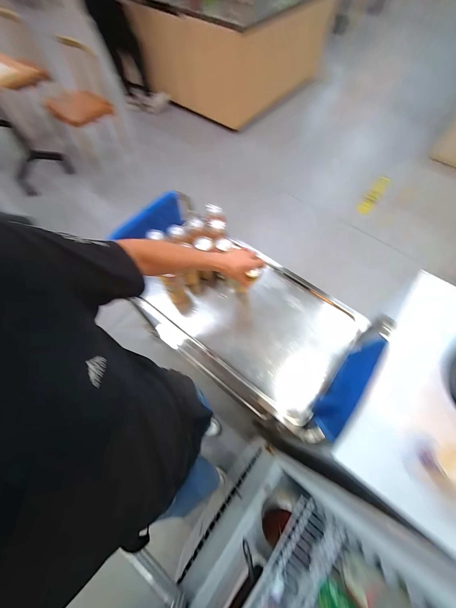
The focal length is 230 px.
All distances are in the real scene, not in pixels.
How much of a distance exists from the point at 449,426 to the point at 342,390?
0.221 m

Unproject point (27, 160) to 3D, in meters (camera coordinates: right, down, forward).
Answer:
(-1.707, -1.226, 1.956)

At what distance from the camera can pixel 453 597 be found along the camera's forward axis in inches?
9.02

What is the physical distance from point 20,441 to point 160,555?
0.974 m

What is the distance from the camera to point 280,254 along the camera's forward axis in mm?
2472

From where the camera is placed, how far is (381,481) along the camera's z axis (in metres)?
0.489

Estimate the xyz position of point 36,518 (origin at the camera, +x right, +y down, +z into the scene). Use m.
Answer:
(-0.302, 0.338, 0.362)

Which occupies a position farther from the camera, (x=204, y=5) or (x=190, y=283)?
(x=204, y=5)

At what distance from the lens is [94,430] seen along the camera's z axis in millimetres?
446

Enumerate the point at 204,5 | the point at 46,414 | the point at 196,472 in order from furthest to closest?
the point at 204,5, the point at 196,472, the point at 46,414

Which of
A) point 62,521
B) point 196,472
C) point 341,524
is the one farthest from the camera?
point 196,472

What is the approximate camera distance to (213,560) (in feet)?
2.580

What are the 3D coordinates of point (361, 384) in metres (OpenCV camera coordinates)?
(0.328, 0.197, 0.562)

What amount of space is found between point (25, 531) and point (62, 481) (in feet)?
0.216

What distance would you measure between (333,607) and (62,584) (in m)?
0.435

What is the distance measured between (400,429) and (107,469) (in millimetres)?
632

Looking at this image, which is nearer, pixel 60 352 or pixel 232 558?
pixel 60 352

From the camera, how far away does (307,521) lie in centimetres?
60.7

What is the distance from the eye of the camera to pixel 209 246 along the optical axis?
71.7cm

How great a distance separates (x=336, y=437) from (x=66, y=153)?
2.780 m

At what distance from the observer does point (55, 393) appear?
1.436 feet

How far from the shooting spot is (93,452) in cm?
43.2

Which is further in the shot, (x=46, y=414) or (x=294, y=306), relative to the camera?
(x=294, y=306)
